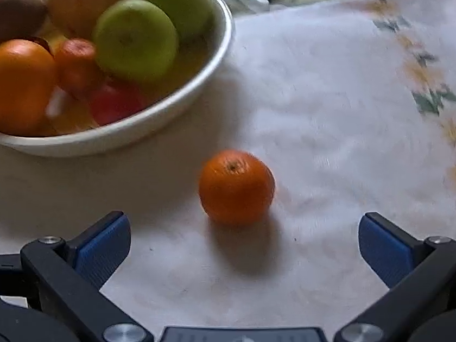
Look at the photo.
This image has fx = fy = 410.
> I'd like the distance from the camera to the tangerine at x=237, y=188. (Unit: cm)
18.0 cm.
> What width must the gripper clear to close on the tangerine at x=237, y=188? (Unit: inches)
1.4 in.
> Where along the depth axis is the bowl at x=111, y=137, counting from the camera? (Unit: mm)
197 mm.
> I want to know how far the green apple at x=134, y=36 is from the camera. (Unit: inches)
8.7 in.
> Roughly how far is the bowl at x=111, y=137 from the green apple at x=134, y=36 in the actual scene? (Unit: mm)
61 mm.
